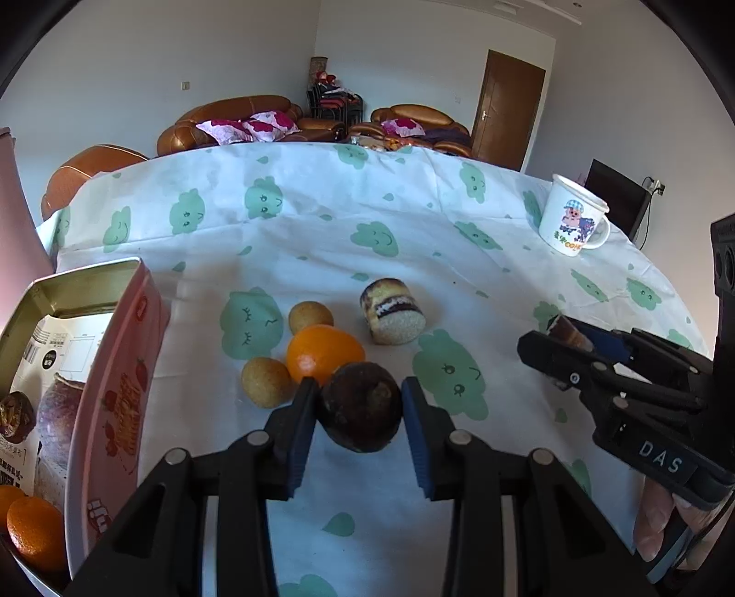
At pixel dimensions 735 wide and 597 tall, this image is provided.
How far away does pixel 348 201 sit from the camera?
1.020ft

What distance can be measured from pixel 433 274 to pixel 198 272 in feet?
0.64

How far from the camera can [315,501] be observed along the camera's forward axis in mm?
103

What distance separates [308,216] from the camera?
0.926 feet

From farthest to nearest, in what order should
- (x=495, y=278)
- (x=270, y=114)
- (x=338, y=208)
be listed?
(x=270, y=114) → (x=338, y=208) → (x=495, y=278)

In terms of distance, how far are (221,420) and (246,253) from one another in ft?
0.48

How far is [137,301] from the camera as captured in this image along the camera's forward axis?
4.83 inches

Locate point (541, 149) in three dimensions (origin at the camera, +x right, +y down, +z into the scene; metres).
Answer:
(2.593, -2.359, 2.866)

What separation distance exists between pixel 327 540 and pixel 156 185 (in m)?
0.37

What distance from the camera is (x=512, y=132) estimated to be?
3.07 metres

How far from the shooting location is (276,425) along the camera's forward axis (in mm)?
84

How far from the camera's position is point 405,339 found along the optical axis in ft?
0.56

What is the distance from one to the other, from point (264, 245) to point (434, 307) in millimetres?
152

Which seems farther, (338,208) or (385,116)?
(385,116)

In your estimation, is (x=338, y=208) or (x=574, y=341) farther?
(x=338, y=208)

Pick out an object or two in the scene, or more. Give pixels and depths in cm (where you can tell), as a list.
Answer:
- pink tin box (115, 391)
- cake roll (391, 311): 15.3 cm
- dark brown round fruit (359, 412): 10.0 cm

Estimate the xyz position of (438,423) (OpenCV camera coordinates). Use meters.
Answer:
(0.026, 0.036, 0.085)

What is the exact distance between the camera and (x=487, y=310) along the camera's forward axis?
0.667 feet
